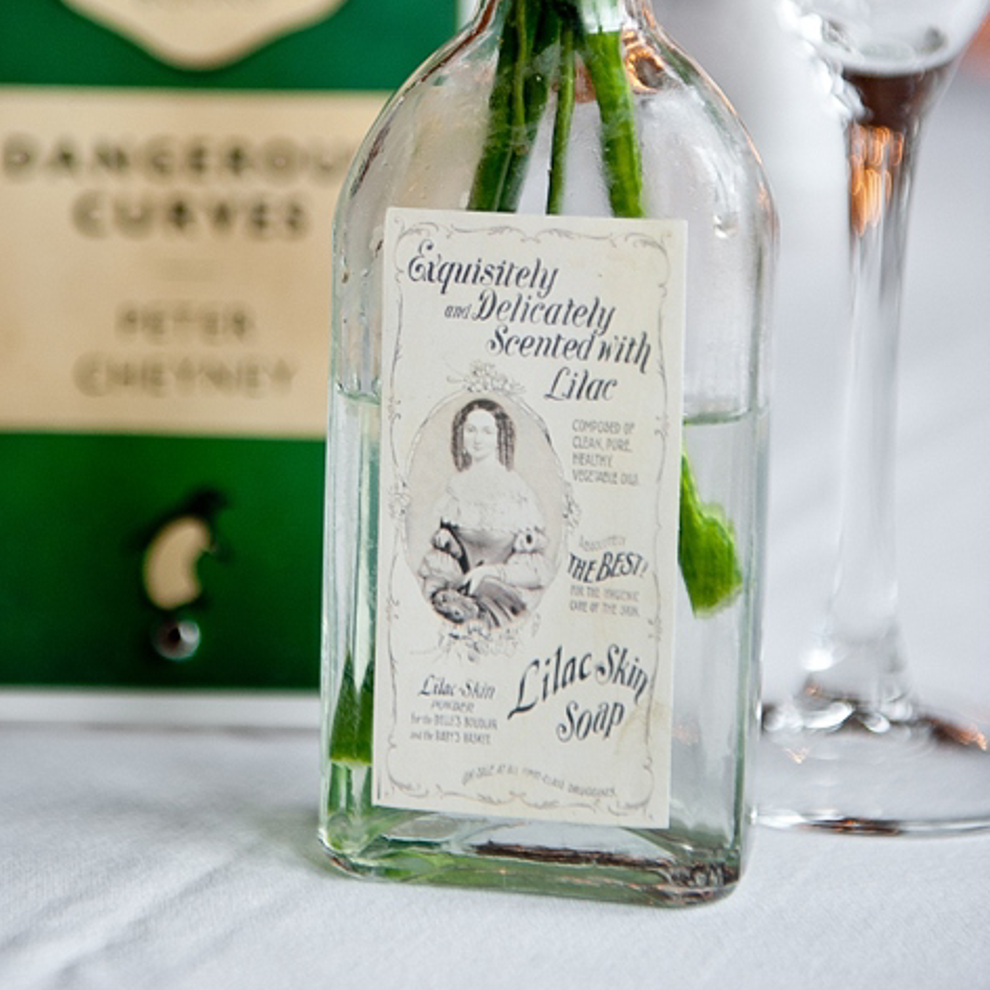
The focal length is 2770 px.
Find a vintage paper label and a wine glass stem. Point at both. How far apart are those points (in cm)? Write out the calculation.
Vintage paper label: pixel (529, 517), depth ≈ 40.5 cm
Wine glass stem: pixel (869, 405), depth ≈ 46.9 cm
Offset in the image plane ≈ 6.3 cm
Depth offset = 46.9 - 40.5 = 6.4 cm
Straight-line distance = √(offset in the image plane² + depth offset²) = √(6.3² + 6.4²) = 9.0 cm
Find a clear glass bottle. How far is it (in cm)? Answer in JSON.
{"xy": [548, 414], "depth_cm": 40.5}
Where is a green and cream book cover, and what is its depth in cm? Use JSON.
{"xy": [133, 227], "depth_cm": 50.0}
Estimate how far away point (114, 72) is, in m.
0.50
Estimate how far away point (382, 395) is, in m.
0.41
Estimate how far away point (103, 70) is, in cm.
50.1
